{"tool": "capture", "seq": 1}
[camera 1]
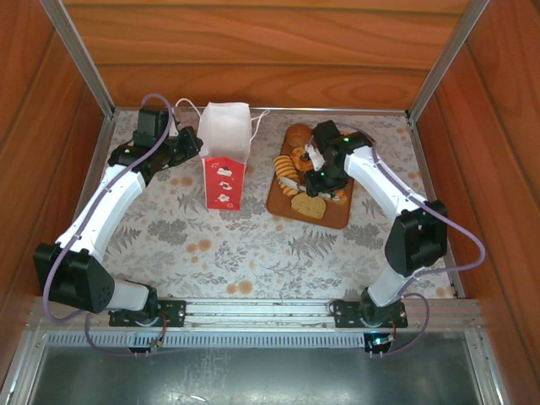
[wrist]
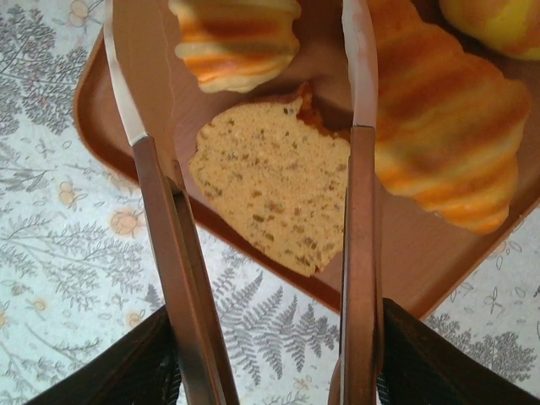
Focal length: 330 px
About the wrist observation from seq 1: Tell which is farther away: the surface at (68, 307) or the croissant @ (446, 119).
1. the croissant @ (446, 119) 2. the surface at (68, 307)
2
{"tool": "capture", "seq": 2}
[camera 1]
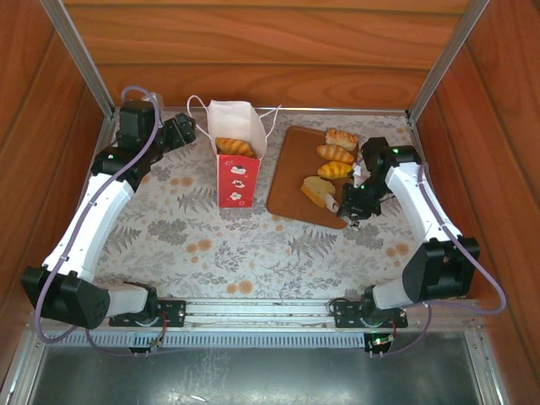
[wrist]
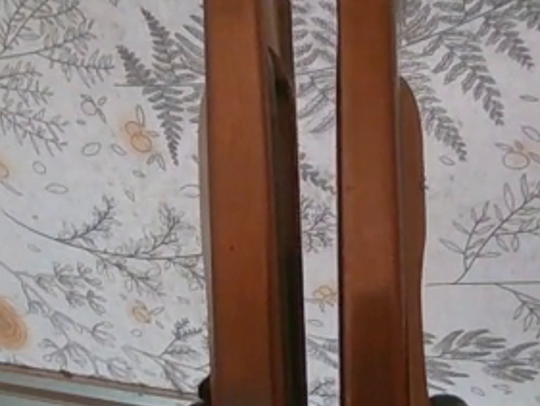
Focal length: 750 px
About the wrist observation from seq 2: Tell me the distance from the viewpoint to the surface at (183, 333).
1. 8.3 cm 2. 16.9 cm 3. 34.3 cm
3
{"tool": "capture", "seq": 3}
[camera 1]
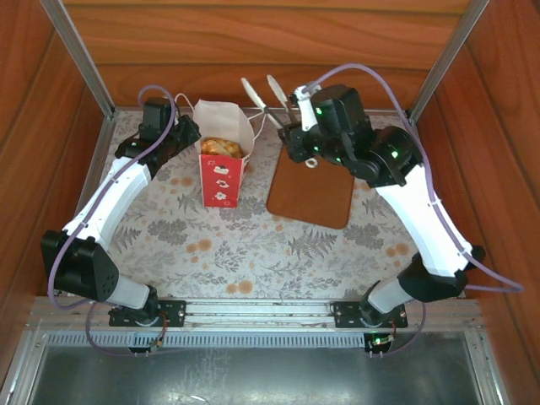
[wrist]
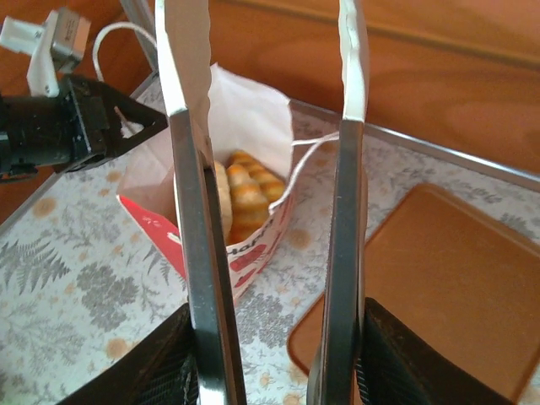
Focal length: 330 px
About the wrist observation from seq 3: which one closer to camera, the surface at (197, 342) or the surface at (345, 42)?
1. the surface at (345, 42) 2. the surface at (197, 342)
2
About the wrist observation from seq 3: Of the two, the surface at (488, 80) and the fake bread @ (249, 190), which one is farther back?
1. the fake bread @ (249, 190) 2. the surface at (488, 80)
2
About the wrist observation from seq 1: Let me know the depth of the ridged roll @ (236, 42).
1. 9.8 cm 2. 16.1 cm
2
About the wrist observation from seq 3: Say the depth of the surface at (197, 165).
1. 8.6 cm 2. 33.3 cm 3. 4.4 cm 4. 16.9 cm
1
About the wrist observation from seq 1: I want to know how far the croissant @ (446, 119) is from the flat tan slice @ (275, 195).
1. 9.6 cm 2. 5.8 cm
1
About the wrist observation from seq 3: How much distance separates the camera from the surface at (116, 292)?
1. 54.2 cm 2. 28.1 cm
1
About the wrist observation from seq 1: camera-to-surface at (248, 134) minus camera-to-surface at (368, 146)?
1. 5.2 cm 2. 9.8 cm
2
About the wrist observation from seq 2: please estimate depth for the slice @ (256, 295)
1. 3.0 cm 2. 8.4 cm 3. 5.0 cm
2
